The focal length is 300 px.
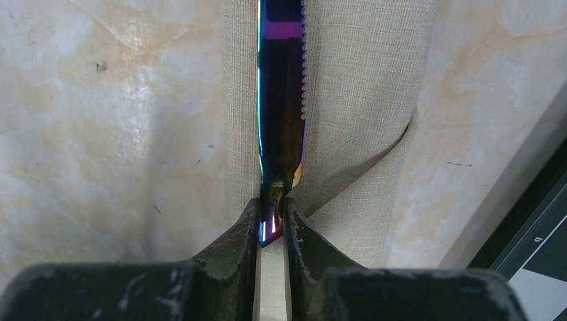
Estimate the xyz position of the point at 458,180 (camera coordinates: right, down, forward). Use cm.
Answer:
(9.1, 1.1, 15.6)

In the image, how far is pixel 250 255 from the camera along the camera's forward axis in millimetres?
80

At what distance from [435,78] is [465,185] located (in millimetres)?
60

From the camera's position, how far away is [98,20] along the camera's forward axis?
0.139 meters

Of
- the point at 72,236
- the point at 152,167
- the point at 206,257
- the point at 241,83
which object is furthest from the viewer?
the point at 72,236

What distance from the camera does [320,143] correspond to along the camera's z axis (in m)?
0.153

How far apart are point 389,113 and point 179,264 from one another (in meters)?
0.130

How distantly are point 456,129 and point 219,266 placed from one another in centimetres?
13.0

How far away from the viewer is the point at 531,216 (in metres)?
0.138

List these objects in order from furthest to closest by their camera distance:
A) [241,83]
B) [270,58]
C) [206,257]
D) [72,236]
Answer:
1. [72,236]
2. [241,83]
3. [270,58]
4. [206,257]

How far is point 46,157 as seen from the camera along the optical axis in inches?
6.79

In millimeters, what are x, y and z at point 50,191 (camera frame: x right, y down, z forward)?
(-144, 19, 183)

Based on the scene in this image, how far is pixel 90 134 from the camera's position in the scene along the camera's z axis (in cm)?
16.4

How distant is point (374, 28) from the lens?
5.12 inches

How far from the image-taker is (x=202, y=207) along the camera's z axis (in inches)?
6.99

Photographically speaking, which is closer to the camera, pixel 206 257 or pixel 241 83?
pixel 206 257

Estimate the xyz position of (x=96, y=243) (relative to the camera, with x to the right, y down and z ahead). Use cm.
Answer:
(-12.4, 5.5, 19.7)

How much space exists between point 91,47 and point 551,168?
0.227 m

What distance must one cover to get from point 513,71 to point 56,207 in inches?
10.29

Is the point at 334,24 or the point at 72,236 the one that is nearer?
the point at 334,24

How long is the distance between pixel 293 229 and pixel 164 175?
10.1 centimetres

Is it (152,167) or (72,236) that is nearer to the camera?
(152,167)

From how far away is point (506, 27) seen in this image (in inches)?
4.94
